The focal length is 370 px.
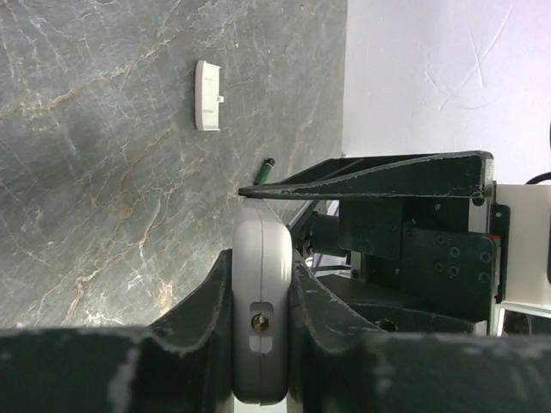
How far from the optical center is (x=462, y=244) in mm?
187

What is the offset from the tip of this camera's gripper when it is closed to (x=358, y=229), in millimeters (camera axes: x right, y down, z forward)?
(58, -5, 88)

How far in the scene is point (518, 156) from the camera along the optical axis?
0.72 meters

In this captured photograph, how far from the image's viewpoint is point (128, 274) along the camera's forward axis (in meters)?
0.23

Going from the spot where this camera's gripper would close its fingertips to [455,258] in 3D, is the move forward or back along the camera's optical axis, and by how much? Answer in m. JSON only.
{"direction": "forward", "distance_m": 0.041}

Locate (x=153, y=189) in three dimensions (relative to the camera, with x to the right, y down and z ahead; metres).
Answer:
(-0.079, -0.011, 0.238)

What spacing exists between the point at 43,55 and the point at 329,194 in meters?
0.14

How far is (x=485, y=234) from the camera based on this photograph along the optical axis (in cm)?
18.3

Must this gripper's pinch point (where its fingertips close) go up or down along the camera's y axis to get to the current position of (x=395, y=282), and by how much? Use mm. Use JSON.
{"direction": "down", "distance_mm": 25}

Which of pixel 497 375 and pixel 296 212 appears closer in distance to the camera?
pixel 497 375

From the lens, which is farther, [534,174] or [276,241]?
[534,174]

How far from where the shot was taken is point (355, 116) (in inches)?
31.14

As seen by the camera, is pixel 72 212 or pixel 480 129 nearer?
pixel 72 212

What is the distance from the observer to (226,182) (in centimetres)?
33.1

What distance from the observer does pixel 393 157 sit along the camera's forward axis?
8.19 inches

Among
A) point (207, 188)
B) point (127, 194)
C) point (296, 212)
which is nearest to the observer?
point (127, 194)

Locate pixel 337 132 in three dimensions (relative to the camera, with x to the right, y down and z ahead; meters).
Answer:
(0.120, -0.144, 0.732)

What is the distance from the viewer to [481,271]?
18.0 cm

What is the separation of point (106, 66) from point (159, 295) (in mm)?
151

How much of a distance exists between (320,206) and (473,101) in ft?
1.22

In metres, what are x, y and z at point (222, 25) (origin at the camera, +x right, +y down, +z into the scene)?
(-0.042, -0.142, 0.290)

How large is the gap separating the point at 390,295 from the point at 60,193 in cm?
17.6

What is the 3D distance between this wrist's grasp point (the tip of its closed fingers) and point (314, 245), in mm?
426

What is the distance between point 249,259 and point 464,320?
133 mm

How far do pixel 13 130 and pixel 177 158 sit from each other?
11.6 centimetres

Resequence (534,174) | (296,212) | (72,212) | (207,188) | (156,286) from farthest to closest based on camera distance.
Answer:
(534,174) → (296,212) → (207,188) → (156,286) → (72,212)

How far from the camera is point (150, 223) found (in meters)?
0.24
